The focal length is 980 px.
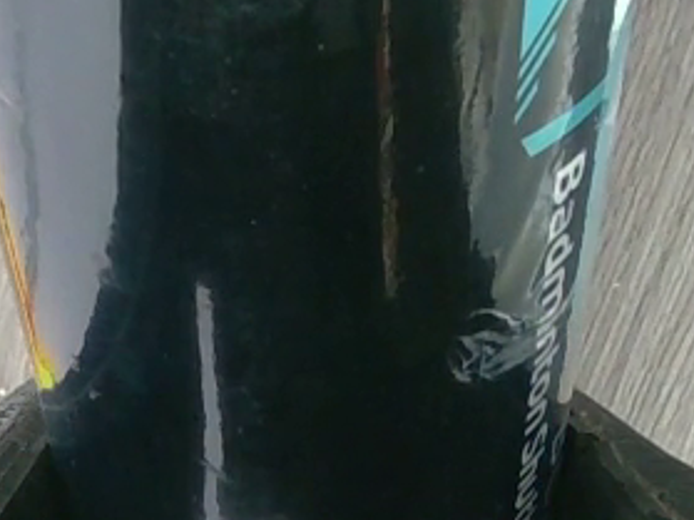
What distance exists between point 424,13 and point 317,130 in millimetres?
12

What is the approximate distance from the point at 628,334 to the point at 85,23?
0.717 ft

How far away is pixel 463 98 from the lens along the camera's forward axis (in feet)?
0.260

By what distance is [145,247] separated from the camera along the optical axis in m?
0.085

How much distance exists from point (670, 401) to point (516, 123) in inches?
7.94

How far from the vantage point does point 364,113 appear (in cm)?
7.7

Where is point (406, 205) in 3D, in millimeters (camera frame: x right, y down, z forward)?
(5, -5, 82)

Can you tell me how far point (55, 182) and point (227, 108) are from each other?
0.066ft

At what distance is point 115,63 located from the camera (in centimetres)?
7.7

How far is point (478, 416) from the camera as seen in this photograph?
9.7cm

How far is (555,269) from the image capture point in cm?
9.6

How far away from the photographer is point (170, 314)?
8.8cm

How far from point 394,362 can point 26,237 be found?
0.124 ft

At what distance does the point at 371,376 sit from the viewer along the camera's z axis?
0.296ft

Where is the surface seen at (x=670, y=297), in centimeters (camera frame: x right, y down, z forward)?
(8.7, 1.0, 26.2)

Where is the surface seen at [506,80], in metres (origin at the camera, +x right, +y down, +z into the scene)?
(0.013, -0.015, 0.080)

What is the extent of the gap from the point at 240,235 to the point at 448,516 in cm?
4.1

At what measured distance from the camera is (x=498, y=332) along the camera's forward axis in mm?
93
